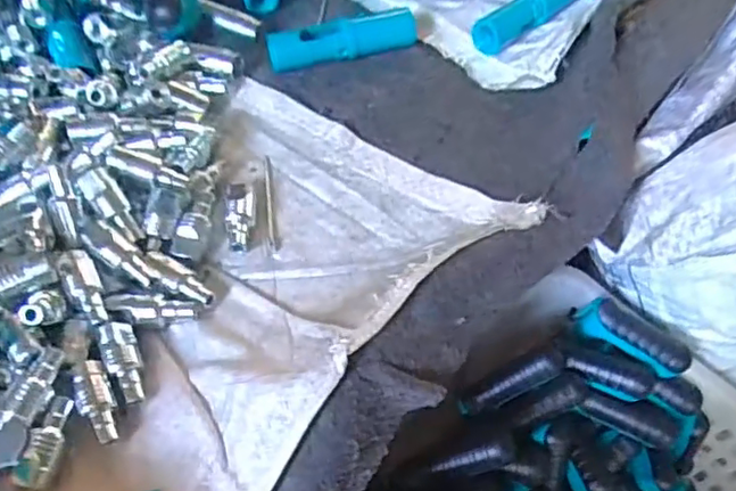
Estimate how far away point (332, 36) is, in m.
0.54
